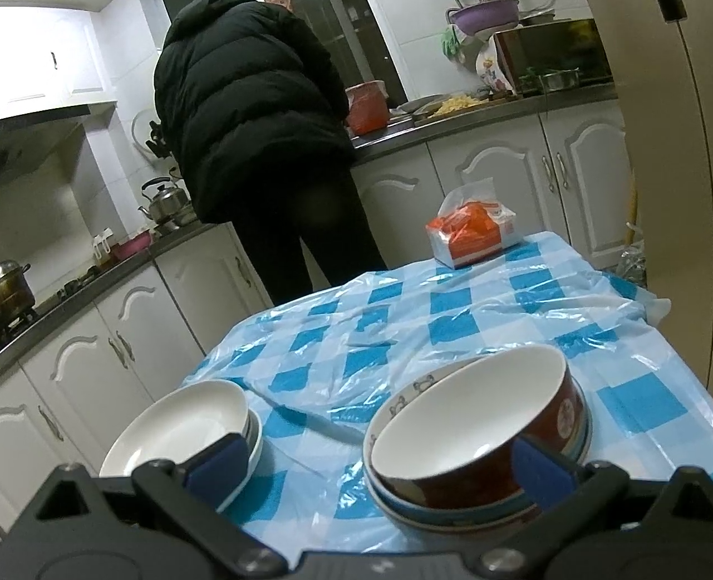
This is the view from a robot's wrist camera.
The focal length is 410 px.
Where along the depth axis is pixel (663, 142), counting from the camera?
Roughly 24.3 inches from the viewpoint.

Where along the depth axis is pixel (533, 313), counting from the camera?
Roughly 14.5 inches from the viewpoint.

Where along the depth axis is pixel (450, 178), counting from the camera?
Roughly 47.3 inches from the viewpoint.

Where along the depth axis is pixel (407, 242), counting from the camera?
Roughly 51.3 inches from the viewpoint.

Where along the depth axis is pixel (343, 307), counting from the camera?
Roughly 22.8 inches from the viewpoint.

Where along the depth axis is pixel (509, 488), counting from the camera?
Roughly 5.2 inches from the viewpoint.

